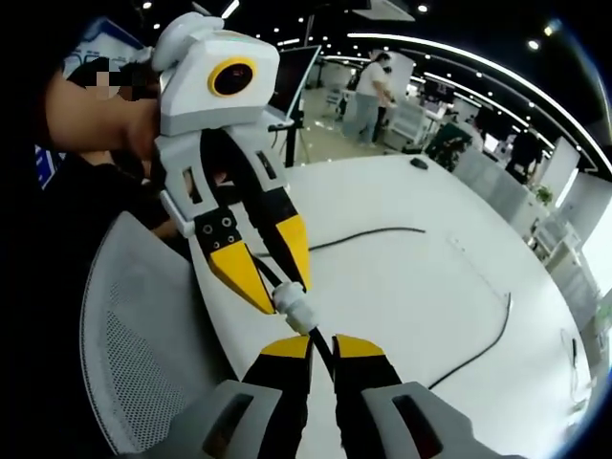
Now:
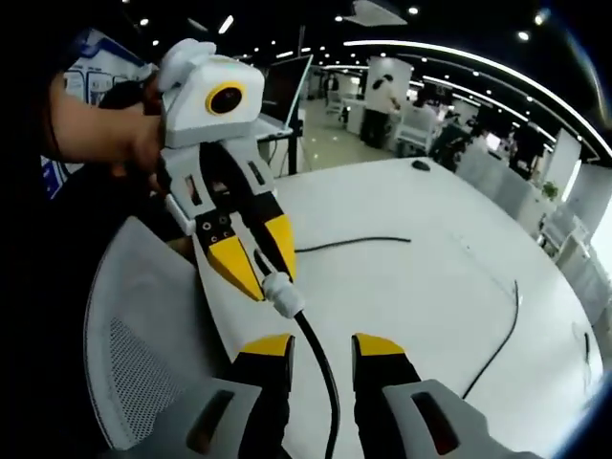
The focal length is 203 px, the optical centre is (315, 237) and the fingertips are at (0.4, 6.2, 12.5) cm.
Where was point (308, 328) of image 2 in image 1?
[320, 337]
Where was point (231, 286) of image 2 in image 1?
[236, 295]
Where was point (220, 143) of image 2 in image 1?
[225, 130]
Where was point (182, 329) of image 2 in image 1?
[179, 328]
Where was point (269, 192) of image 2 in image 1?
[281, 188]
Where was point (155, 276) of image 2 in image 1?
[150, 277]
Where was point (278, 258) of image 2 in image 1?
[291, 266]
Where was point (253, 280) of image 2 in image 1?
[263, 292]
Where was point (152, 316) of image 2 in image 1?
[149, 319]
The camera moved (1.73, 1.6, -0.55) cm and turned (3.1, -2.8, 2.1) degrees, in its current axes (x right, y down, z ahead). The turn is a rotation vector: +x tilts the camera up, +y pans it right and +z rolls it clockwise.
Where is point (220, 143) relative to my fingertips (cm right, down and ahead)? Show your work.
In image 1: (225, 130)
Lens distortion: too large to triangulate
Estimated depth ≈ 13.9 cm
Right of the camera ≈ -7.7 cm
Down from the camera ≈ -7.6 cm
Offset = (right, down, depth) - fingertips = (-7.7, -7.6, 13.9) - (0.4, 6.2, 12.5) = (-8.1, -13.8, 1.4) cm
Between the fingers? no
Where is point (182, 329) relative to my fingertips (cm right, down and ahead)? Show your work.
In image 1: (179, 328)
Lens distortion: too large to triangulate
Estimated depth ≈ 22.6 cm
Right of the camera ≈ -19.4 cm
Down from the camera ≈ 13.3 cm
Offset = (right, down, depth) - fingertips = (-19.4, 13.3, 22.6) - (0.4, 6.2, 12.5) = (-19.8, 7.1, 10.1) cm
Between the fingers? no
